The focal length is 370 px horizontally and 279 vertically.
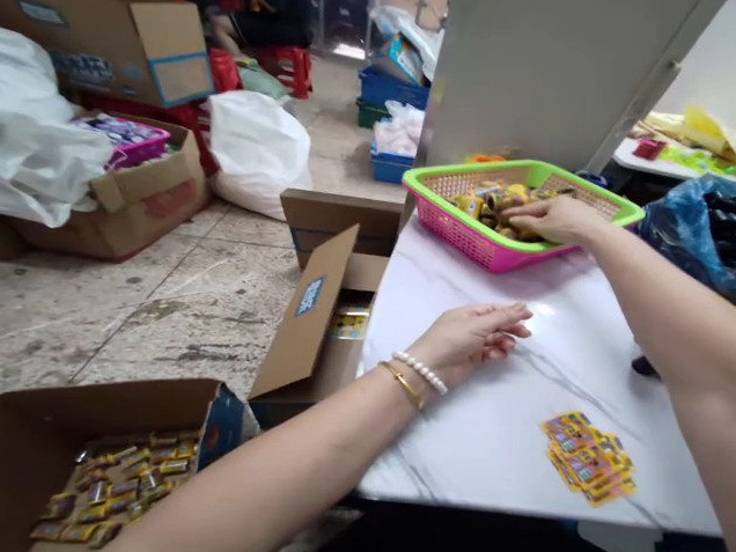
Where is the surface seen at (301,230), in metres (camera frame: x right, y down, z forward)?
(-0.178, -0.170, 1.151)

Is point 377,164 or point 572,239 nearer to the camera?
point 572,239

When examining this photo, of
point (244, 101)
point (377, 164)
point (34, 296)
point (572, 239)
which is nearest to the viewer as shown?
point (572, 239)

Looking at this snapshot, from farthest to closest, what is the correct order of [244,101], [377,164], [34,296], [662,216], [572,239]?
1. [377,164]
2. [244,101]
3. [34,296]
4. [662,216]
5. [572,239]

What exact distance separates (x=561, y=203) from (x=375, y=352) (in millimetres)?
298

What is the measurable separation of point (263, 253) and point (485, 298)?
1200 millimetres

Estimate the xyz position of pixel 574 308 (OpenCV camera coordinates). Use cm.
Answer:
(28.8, 6.1, 47.3)

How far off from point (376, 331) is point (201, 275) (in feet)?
3.842

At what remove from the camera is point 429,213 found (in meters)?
0.542

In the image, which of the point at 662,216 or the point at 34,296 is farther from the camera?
the point at 34,296

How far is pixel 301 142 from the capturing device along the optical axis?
1686mm

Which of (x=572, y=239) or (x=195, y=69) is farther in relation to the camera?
(x=195, y=69)

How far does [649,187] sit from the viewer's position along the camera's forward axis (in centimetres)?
104.5

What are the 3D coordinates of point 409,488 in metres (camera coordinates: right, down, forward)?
(0.032, 0.220, 0.285)

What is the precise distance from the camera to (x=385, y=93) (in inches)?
89.42

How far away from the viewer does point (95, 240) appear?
142.2 centimetres

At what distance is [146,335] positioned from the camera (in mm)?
1259

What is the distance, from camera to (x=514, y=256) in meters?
0.453

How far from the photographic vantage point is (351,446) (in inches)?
10.62

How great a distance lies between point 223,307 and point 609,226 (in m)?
1.210

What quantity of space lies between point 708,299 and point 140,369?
1.315 metres

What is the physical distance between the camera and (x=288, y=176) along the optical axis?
1.616m

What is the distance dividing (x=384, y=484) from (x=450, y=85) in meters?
0.817
